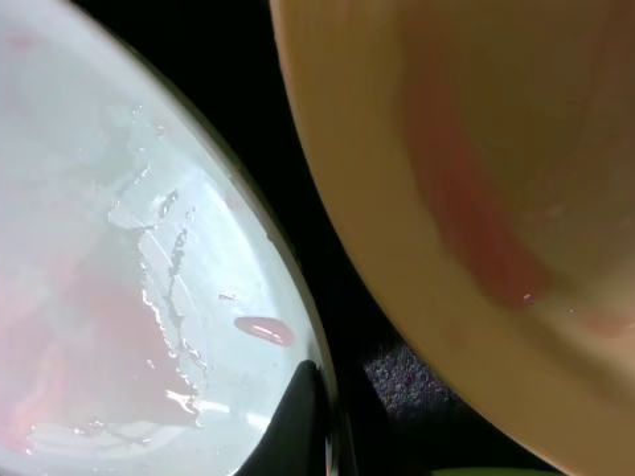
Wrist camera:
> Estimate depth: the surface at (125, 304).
10.6 cm
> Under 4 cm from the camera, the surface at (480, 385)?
no
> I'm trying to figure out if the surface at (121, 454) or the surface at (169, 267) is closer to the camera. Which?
the surface at (169, 267)
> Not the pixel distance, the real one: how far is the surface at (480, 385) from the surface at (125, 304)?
8.4 cm
